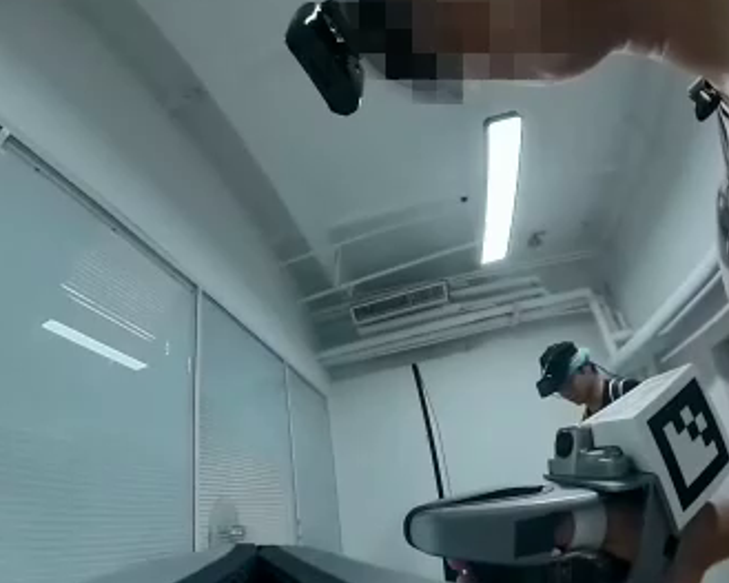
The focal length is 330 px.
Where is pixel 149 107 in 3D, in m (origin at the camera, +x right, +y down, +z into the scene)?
(-1.148, -1.182, 1.698)

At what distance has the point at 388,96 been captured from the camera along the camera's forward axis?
7.191 ft

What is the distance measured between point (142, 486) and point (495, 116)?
230.3 cm

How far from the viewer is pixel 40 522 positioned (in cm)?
41.8

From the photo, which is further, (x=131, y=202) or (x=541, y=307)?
(x=541, y=307)

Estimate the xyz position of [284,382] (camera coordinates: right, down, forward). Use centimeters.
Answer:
(-56.5, 65.6, 235.1)

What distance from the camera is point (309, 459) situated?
2346mm

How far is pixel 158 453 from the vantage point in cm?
92.5

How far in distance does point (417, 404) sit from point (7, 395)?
3.38 metres

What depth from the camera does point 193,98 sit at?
190.3cm

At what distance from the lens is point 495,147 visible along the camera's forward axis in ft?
6.28

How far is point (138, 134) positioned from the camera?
4.903 feet

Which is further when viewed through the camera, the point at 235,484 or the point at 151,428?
the point at 235,484

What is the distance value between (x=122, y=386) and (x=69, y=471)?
358mm

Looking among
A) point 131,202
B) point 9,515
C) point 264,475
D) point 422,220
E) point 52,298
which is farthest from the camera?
point 422,220

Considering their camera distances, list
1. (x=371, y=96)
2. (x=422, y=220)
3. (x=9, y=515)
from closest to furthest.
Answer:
(x=9, y=515) → (x=371, y=96) → (x=422, y=220)

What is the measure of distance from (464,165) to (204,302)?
2181mm

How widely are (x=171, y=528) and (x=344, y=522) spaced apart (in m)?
2.33

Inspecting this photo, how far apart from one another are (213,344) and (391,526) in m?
2.43

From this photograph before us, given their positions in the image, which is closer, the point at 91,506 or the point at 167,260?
the point at 91,506

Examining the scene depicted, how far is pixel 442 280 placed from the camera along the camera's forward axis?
10.719 feet

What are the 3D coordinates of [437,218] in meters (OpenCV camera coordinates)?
(0.635, -0.633, 3.110)

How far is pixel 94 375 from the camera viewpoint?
781 mm
